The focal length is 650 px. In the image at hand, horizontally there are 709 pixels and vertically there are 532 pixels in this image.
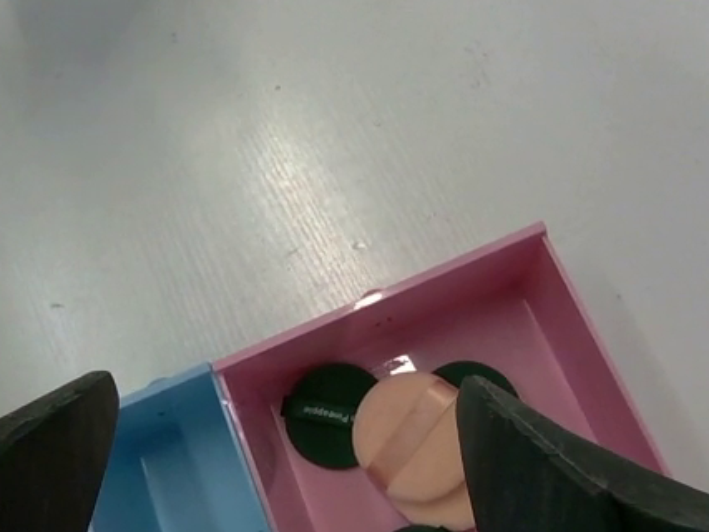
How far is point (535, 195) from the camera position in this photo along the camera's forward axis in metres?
0.353

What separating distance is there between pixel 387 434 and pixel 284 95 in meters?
0.204

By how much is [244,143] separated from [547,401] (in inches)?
8.47

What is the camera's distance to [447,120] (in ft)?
1.211

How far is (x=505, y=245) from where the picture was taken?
26.7 centimetres

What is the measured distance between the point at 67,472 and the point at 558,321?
23.1 centimetres

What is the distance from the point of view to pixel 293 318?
1.137ft

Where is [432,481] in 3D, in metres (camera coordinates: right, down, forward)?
(0.034, 0.095, 0.286)

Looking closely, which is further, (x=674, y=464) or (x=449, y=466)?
(x=674, y=464)

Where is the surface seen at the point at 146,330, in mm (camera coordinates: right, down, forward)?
(-115, 35, 352)

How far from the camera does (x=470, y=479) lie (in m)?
0.136

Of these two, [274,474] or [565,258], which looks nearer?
[274,474]

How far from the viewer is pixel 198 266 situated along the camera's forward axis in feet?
1.179

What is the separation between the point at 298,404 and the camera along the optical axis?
31.7 centimetres

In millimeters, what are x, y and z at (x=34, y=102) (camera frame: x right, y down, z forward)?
(-200, -102, 399)

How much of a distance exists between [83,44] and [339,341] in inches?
10.28

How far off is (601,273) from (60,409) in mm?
288

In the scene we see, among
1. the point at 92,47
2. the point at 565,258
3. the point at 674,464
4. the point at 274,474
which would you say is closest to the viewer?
the point at 274,474

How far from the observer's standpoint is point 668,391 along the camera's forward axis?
320 millimetres

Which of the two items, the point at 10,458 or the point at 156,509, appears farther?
the point at 156,509

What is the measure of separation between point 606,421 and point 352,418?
0.114 metres

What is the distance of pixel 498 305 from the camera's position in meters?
0.332

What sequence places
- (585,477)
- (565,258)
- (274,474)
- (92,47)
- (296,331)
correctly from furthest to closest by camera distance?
(92,47)
(565,258)
(274,474)
(296,331)
(585,477)
